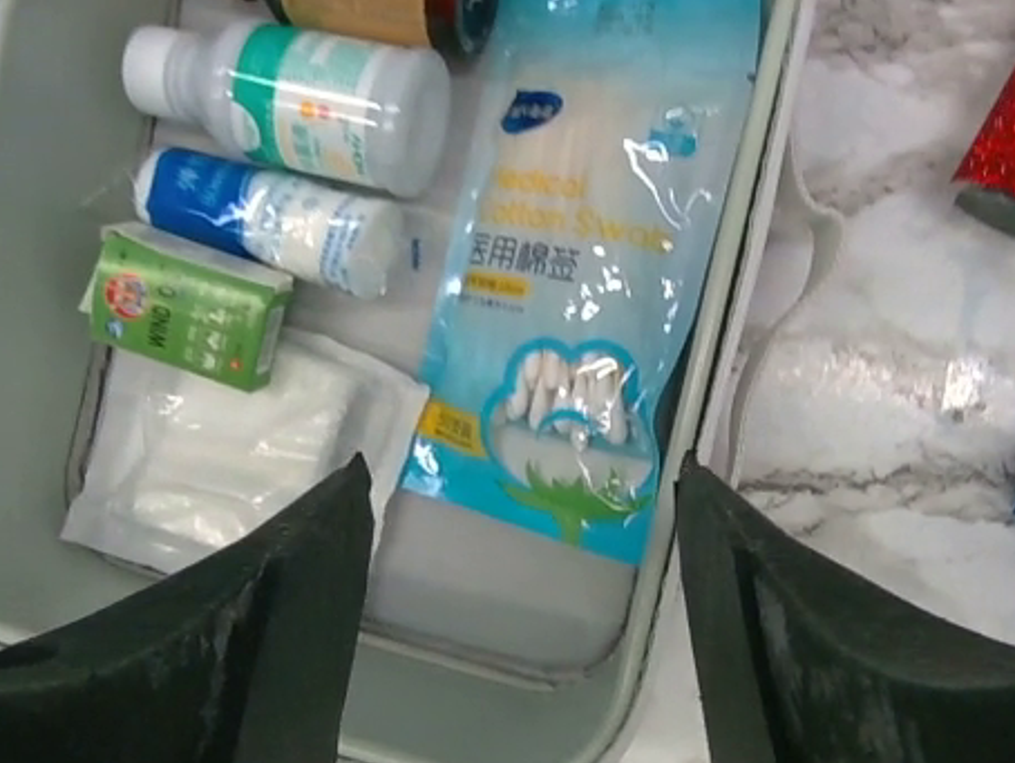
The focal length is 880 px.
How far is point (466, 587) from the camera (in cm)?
30.3
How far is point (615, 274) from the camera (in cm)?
26.3
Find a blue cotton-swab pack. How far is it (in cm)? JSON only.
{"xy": [598, 256], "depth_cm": 26.5}
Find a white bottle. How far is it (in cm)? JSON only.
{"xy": [307, 99], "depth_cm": 25.8}
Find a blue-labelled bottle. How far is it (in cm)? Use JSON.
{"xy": [273, 215], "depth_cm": 27.5}
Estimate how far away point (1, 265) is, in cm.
25.9
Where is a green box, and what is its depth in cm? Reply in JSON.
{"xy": [184, 305], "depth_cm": 27.4}
